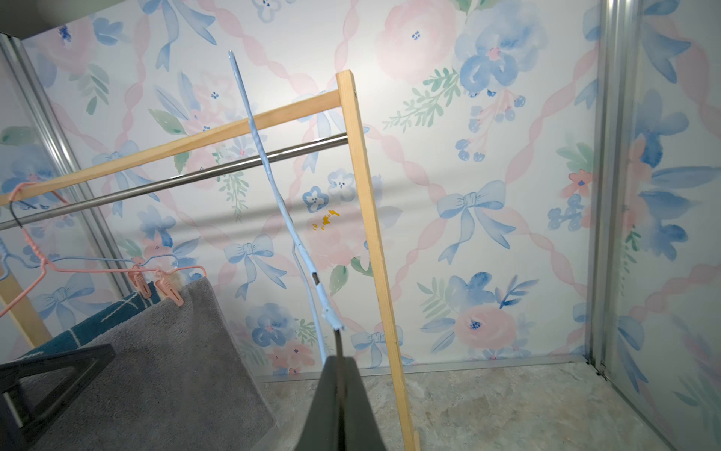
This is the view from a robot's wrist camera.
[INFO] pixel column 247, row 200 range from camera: 63.8 cm
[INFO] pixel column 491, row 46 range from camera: 48.4 cm
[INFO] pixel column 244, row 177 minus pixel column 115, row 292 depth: -9.9 cm
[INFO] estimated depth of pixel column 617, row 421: 47.7 cm
